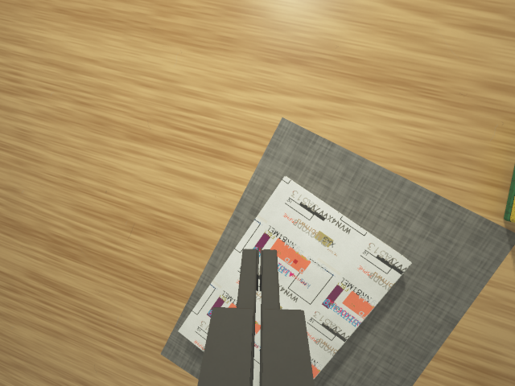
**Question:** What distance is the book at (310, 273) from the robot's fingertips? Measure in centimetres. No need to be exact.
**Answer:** The book at (310, 273) sits 10 cm from the gripper's fingertips.

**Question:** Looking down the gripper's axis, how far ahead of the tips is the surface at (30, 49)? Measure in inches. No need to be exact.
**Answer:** The along-axis distance from the fingertips to the surface at (30, 49) works out to 9 in.

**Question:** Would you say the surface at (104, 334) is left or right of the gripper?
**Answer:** Relative to my fingers, the surface at (104, 334) is on my left.

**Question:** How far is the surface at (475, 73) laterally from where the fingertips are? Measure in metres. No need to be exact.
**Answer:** The off-center distance of the surface at (475, 73) from the gripper centerline is 0.19 m right.

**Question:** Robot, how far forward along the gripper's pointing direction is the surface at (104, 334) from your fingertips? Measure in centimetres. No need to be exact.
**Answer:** Moving straight along its axis, the tool tip reaches the level of the surface at (104, 334) after 5 cm.

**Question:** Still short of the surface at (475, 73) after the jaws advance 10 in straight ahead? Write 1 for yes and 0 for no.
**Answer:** 0

